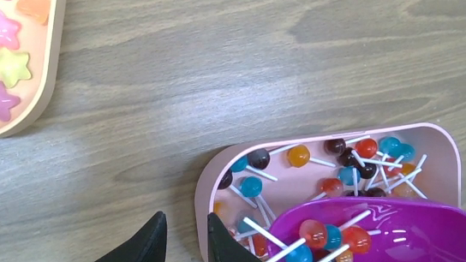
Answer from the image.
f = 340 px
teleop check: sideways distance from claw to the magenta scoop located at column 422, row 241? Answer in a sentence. Centering the tool tip on the magenta scoop located at column 422, row 241 calls for a sideways translation of 13.5cm right.
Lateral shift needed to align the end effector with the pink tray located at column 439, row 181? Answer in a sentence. Measured sideways from the fingers, the position of the pink tray located at column 439, row 181 is 18.7cm right.
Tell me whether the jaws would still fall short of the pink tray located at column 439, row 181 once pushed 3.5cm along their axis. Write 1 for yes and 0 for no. 1
